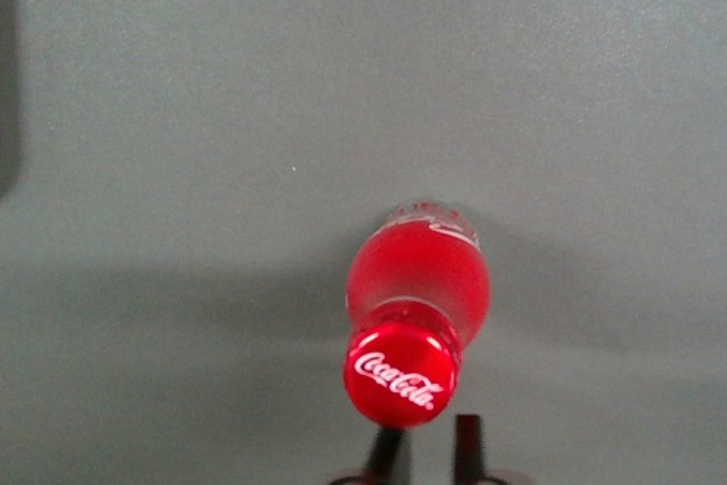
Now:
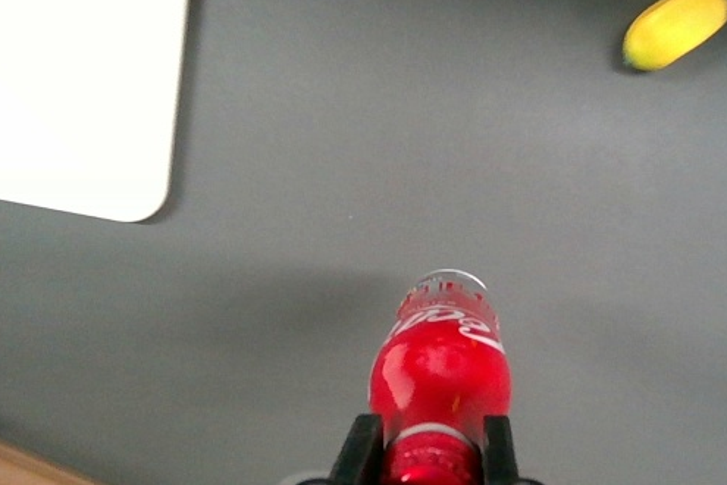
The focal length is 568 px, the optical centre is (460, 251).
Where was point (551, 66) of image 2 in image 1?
out of view
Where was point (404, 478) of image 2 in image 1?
moved
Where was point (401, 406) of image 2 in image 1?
moved
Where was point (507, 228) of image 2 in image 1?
[547, 164]
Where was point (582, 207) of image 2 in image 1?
[664, 120]
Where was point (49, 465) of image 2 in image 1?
out of view
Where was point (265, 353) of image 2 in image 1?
[185, 395]
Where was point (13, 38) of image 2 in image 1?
out of view
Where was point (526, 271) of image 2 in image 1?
[582, 230]
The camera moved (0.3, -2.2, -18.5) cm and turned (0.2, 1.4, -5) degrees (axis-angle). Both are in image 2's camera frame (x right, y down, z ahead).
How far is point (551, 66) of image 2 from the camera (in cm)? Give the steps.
In image 1: out of view, so can't triangulate
Depth ≈ 46.8 cm
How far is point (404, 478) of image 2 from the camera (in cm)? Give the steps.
In image 1: it moved, so can't triangulate
Depth ≈ 12.6 cm
